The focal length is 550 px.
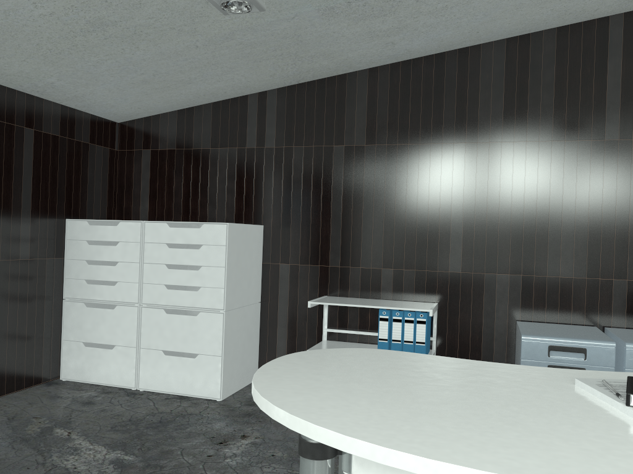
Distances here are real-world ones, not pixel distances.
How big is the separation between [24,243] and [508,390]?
336cm

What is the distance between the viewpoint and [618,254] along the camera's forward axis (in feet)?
11.2

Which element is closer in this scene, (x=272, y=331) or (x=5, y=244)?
(x=5, y=244)

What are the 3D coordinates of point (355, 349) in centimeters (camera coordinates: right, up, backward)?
(12, -36, -176)

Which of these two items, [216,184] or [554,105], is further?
[216,184]

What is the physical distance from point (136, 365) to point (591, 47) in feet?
12.0

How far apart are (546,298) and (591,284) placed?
10.9 inches

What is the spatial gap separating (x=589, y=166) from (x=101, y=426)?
3.33 m

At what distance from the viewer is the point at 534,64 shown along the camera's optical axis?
3602 mm

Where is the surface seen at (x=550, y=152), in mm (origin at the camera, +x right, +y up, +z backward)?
(1512, 545, -3543)

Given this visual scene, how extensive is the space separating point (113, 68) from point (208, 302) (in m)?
1.59

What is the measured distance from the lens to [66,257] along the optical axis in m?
3.93

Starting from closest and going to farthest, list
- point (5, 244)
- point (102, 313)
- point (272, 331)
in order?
point (5, 244) < point (102, 313) < point (272, 331)

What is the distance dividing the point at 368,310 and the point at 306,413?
281cm

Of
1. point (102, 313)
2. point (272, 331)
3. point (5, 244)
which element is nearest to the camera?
point (5, 244)

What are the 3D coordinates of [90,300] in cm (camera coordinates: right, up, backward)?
(-160, -45, -387)

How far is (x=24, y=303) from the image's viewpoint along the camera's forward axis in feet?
12.0

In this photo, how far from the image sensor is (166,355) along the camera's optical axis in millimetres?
4065

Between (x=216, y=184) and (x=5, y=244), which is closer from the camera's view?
(x=5, y=244)

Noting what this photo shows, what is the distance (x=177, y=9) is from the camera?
2.77 metres

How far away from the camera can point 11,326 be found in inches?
141

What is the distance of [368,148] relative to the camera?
391 centimetres

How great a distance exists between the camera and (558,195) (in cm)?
352
